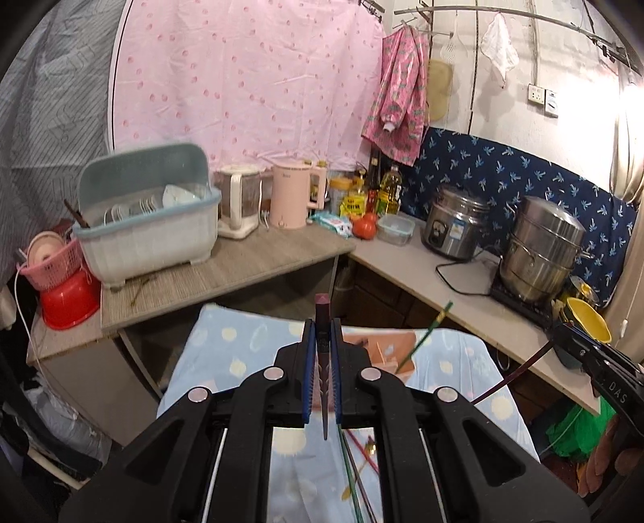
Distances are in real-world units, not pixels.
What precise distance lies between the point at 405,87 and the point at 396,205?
1.912 ft

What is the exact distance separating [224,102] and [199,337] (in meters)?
0.714

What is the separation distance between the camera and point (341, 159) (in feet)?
3.867

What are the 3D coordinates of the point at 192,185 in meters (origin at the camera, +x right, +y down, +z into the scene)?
(-0.392, -0.230, 0.654)

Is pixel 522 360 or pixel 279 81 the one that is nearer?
pixel 522 360

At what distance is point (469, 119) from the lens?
0.945 metres

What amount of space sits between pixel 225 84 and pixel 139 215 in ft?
1.696

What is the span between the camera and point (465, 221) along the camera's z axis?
0.809 metres

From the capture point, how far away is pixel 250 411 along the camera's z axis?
57 mm

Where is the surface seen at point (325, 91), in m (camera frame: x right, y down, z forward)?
(0.012, -0.741, 0.898)

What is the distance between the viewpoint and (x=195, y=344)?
1.487 feet

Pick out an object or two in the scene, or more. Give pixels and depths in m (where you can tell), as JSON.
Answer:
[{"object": "steel steamer pot", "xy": [542, 249]}, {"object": "pale blue cloth", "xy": [241, 345], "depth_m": 0.479}, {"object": "rice cooker", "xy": [454, 225], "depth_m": 0.835}, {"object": "dish rack", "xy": [149, 233], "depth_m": 0.469}, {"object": "grey worktop", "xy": [241, 269], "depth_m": 0.633}, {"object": "dark maroon chopstick", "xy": [322, 309], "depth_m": 0.120}]

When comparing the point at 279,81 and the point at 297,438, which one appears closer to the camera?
the point at 297,438

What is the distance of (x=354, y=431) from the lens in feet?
1.147

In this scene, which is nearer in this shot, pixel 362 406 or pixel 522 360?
pixel 362 406

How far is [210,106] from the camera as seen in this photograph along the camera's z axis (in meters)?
0.619

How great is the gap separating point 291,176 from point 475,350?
0.773 m

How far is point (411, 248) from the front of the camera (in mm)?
950
